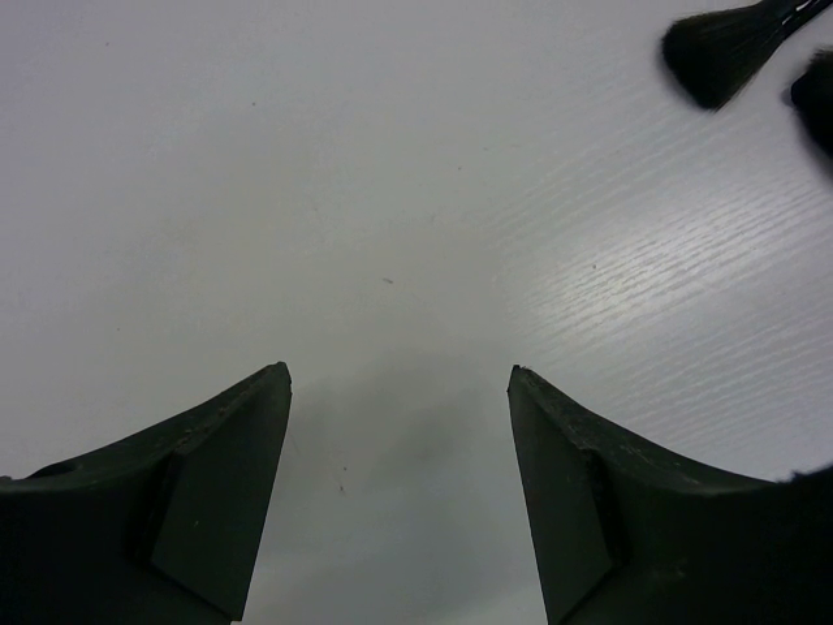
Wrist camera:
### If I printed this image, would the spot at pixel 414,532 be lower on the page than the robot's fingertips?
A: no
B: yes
B

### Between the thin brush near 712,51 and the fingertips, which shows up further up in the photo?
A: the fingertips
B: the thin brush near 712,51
B

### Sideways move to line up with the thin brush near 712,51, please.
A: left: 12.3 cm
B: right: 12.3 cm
B

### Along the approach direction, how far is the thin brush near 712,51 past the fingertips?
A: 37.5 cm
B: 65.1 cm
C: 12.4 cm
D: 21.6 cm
C

